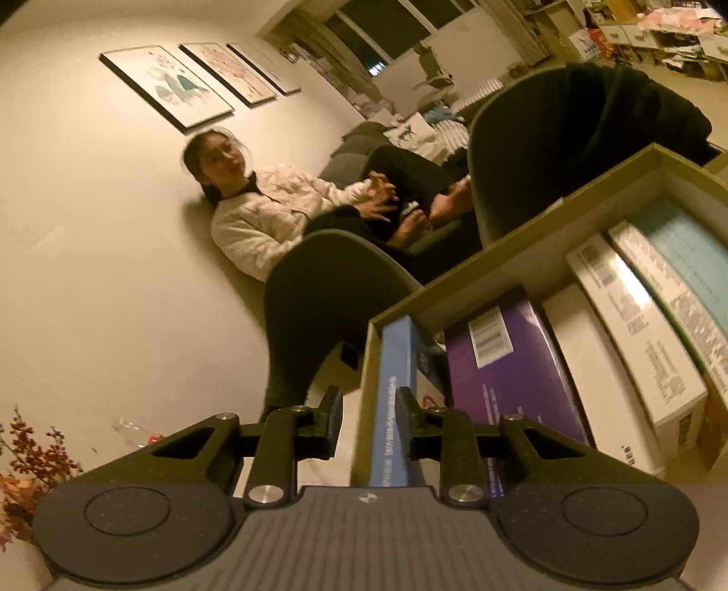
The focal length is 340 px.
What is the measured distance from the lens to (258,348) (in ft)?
3.193

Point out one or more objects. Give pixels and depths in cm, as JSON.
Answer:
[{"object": "dark rounded chair", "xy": [332, 290], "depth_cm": 64.9}]

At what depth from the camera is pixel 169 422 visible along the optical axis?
0.654m

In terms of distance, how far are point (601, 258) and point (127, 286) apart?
0.924 meters

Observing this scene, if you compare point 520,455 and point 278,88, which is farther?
point 278,88

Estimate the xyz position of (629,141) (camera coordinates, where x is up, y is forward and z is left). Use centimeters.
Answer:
(28.2, 37.2, -42.6)

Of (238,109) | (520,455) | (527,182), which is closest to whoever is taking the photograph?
(520,455)

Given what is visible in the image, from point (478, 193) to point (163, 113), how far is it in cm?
129.4

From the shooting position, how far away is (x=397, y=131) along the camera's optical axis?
100.02 inches

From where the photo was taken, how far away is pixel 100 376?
1.850ft

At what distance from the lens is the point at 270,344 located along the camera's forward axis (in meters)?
0.792

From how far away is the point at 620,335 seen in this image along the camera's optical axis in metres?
0.130

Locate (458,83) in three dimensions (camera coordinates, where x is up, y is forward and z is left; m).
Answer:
(2.713, 3.211, -1.074)

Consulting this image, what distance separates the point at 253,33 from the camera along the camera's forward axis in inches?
89.79

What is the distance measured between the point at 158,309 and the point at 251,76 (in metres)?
1.939

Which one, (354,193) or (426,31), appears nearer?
(354,193)

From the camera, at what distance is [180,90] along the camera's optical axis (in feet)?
3.779

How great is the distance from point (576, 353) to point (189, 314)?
0.895 m
